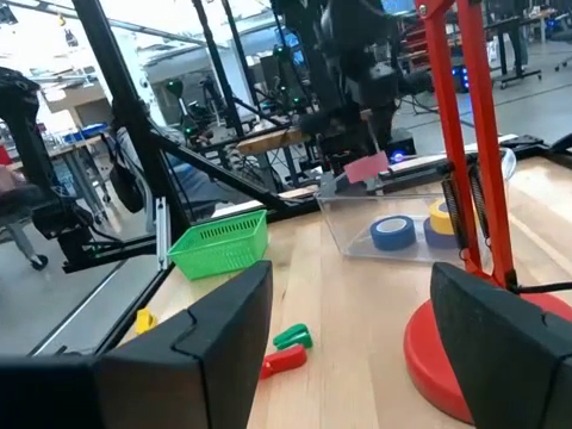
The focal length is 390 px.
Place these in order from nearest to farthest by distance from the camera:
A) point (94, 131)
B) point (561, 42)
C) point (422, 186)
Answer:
point (422, 186), point (94, 131), point (561, 42)

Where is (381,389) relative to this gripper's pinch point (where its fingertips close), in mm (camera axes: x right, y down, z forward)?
(61, 128, 210)

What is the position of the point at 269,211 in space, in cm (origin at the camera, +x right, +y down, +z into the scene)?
(-3.1, -0.6, 79.6)

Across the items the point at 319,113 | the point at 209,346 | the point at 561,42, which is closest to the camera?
the point at 209,346

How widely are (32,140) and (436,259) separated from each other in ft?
2.587

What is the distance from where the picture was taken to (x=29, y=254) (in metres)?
3.785

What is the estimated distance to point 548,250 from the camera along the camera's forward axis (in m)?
0.415

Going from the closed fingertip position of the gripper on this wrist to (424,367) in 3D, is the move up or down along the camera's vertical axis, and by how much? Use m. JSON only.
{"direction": "down", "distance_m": 0.103}

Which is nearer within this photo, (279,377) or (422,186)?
(279,377)

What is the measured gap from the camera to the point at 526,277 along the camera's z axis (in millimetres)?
387

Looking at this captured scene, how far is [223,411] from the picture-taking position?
0.228 ft

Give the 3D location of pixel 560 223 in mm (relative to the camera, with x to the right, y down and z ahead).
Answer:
(347, 11, 457)

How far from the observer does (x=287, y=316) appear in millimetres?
460

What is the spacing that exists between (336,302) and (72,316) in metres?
2.808

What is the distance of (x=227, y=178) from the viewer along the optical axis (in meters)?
0.775

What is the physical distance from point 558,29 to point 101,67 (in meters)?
5.689

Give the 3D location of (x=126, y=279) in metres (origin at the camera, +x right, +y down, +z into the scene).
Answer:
(-1.247, 0.513, 3.165)

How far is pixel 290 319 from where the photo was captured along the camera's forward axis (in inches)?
17.84

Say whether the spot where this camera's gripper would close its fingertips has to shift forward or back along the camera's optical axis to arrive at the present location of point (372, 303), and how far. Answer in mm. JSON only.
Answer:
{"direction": "forward", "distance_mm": 325}

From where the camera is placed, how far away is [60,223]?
842 millimetres

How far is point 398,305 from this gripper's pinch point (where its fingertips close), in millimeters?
332

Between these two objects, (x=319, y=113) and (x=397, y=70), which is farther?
(x=319, y=113)

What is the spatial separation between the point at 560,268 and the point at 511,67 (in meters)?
5.513

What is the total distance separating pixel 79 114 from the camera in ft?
14.850

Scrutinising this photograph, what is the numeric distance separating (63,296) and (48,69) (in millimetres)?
2902

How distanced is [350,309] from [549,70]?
5.776 meters

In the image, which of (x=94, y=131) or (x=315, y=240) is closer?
(x=315, y=240)
